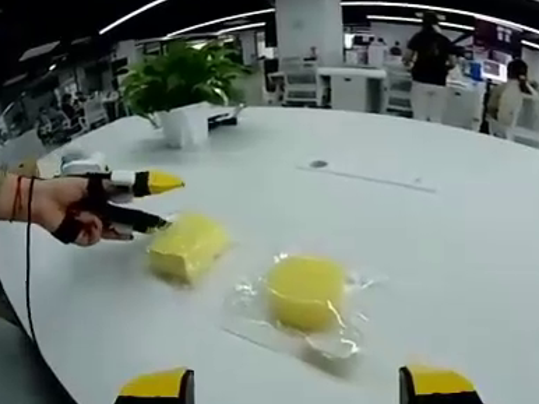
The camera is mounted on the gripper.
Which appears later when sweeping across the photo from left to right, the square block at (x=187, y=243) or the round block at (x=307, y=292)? The round block.
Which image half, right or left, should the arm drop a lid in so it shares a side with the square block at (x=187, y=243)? Left.
